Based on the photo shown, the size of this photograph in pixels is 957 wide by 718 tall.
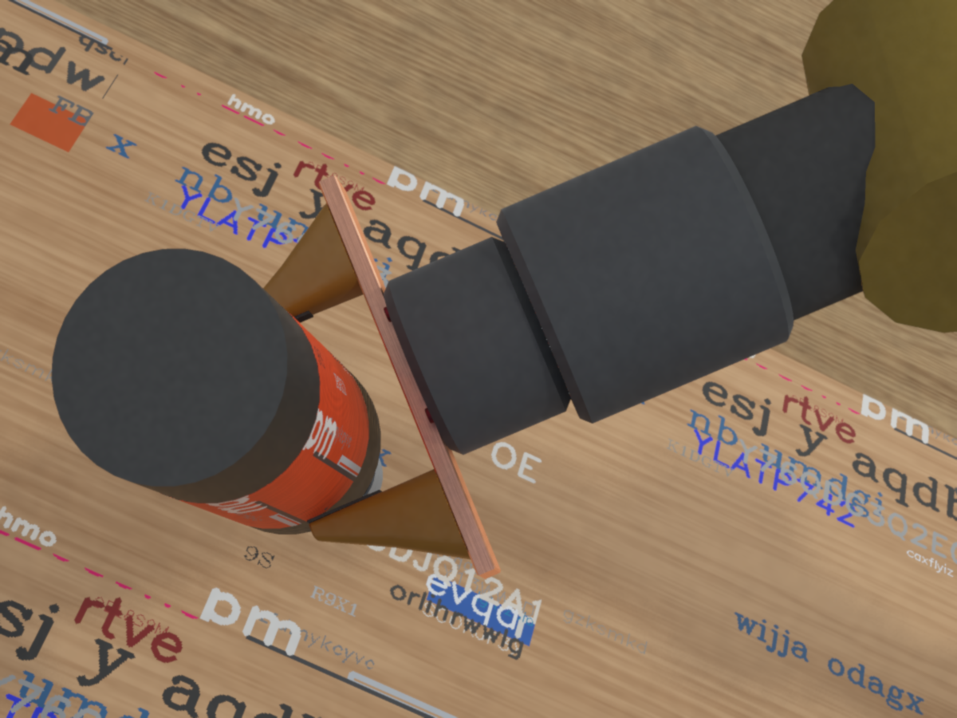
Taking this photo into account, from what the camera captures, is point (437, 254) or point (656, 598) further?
point (437, 254)

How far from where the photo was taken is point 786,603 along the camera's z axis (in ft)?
3.06

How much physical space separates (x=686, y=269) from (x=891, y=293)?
0.220ft

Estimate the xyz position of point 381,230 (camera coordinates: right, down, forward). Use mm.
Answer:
(-54, -72, 983)

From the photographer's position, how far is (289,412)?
43.9 cm

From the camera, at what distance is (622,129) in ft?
8.15

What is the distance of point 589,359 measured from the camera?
51.0cm

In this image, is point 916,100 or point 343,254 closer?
point 916,100

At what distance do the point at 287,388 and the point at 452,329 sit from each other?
9.4cm

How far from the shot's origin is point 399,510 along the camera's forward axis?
1.732 feet

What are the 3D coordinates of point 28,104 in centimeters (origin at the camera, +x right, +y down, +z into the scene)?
(-24.1, -13.6, 93.7)

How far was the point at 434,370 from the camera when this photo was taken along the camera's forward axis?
51.4cm

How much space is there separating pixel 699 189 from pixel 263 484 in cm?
15.4

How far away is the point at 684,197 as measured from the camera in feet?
1.67

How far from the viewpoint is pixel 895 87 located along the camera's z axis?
0.51 m

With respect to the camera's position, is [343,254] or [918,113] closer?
[918,113]

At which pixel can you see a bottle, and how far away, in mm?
(212, 393), 430 mm

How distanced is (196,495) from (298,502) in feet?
0.20
